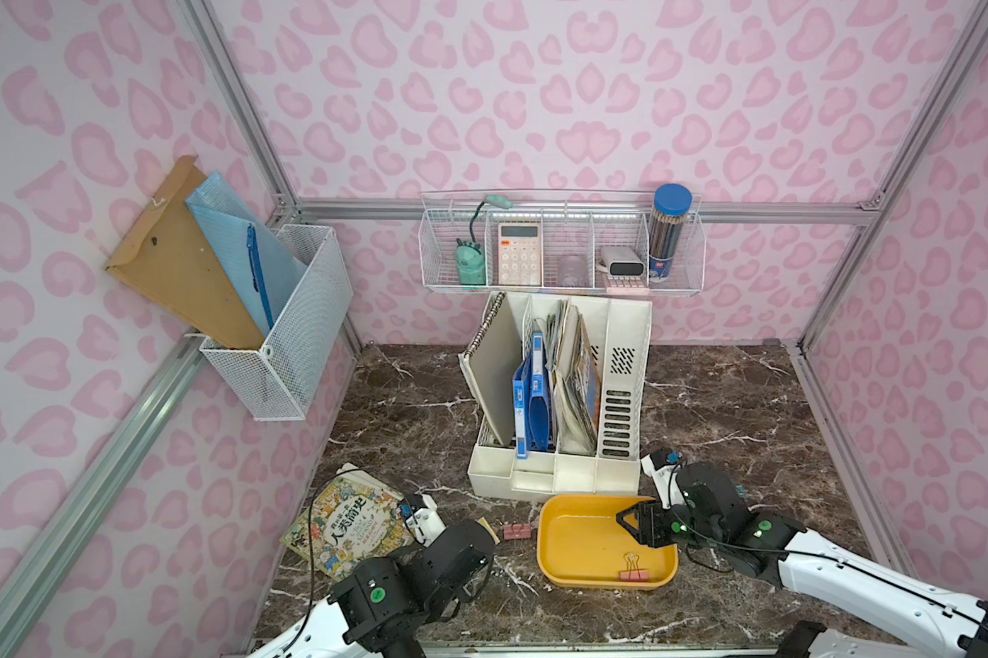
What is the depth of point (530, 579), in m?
0.857
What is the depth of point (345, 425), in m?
1.079
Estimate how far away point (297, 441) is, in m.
1.021
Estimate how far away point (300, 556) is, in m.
0.886
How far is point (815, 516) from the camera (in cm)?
93.0
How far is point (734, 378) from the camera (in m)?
1.162
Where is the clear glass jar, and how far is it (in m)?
(572, 270), 0.972 m
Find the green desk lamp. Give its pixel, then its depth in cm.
(470, 261), 92.6 cm
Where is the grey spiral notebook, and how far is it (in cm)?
(489, 356), 86.8 cm
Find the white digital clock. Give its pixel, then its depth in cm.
(620, 263), 90.2 cm
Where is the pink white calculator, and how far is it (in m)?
(519, 252), 0.968 m
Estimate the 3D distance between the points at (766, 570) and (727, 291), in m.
0.750
